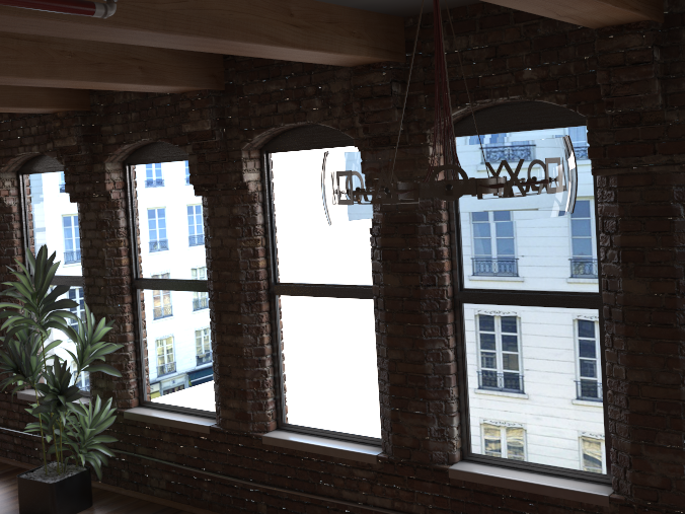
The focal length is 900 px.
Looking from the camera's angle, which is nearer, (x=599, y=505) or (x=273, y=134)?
(x=599, y=505)

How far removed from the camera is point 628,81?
4.49 m

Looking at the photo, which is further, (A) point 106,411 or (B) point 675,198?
(A) point 106,411

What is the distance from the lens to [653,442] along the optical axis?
189 inches

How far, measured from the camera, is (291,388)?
252 inches

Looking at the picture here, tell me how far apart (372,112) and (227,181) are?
138cm

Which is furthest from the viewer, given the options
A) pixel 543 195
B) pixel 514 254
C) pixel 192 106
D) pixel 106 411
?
pixel 106 411

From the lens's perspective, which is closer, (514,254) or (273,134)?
(514,254)

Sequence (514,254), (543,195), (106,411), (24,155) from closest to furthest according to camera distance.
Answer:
(543,195) → (514,254) → (106,411) → (24,155)

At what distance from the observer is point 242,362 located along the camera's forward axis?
6.41m

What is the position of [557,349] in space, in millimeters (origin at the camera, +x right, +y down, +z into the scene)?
(1213, 518, 5231)

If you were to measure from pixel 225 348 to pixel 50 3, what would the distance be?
4.19 metres

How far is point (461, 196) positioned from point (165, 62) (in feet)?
12.1

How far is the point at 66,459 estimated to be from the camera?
6895 mm

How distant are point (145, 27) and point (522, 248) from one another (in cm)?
265

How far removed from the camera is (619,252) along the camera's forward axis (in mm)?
4810

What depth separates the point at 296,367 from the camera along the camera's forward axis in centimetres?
635

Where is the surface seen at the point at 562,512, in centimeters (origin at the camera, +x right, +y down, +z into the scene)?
(121, 140, 513)

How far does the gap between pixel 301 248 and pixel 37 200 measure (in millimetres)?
3026

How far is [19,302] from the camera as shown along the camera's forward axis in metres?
8.06

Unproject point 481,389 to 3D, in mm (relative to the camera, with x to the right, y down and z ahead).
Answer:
(832, 795, 5534)

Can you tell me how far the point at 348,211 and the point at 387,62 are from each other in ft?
8.85

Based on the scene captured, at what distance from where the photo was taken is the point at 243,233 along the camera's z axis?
6314 millimetres
